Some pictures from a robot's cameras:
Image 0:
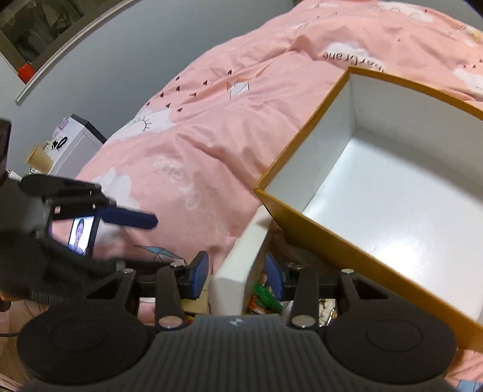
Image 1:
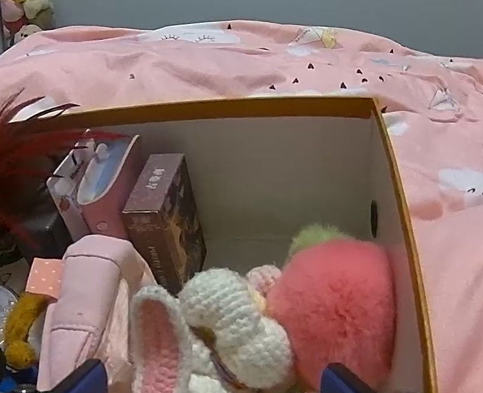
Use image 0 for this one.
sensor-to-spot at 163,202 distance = 238 mm.
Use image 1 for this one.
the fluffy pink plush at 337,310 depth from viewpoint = 202 mm.
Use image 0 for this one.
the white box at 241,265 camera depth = 174 mm.
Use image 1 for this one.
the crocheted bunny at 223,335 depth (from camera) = 207 mm.
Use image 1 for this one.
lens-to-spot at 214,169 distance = 325 mm.
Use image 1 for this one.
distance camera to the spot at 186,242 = 300 mm.
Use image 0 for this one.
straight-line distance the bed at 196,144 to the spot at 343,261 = 205 mm.
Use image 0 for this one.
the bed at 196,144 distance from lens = 261 mm.
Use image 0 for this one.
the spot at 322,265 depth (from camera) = 246 mm.
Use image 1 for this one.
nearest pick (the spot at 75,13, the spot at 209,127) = The spot at 209,127.
